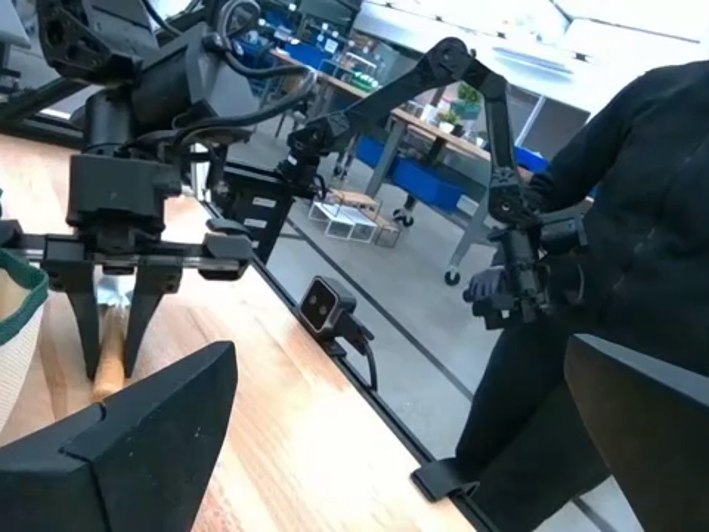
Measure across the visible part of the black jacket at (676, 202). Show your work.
Physical span ≈ 34.6 cm
Opposite edges: (676, 67), (676, 334)
Span in pixels = 334 - 67 = 267 px
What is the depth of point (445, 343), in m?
2.591
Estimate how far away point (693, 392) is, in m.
0.073
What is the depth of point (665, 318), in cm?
58.5
